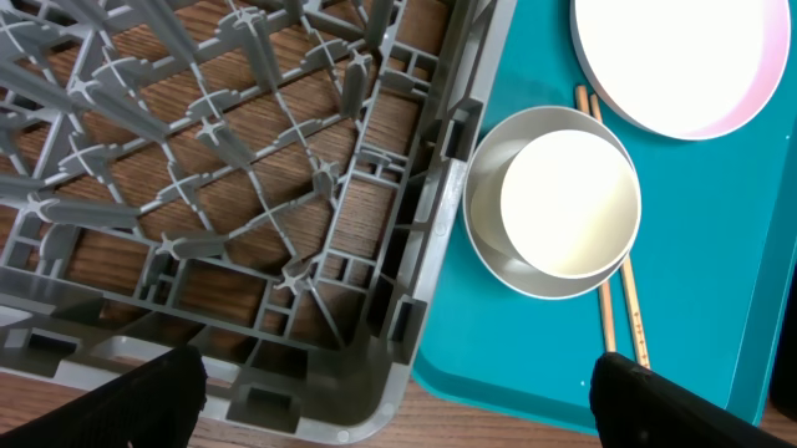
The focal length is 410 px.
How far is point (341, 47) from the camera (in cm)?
24.9
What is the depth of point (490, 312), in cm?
28.9
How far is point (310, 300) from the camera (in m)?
0.26
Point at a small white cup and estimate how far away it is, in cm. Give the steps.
Position in the image: (557, 200)
Endpoints: (506, 254), (626, 161)
Span in the image = sqrt((626 - 506)**2 + (254 - 161)**2) = 152 px
Actual span ~ 7.8 cm
Distance from the camera = focal length * actual span / span in the image = 410 * 7.8 / 152 = 21.0 cm
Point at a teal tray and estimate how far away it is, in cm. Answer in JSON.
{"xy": [511, 350], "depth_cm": 29.2}
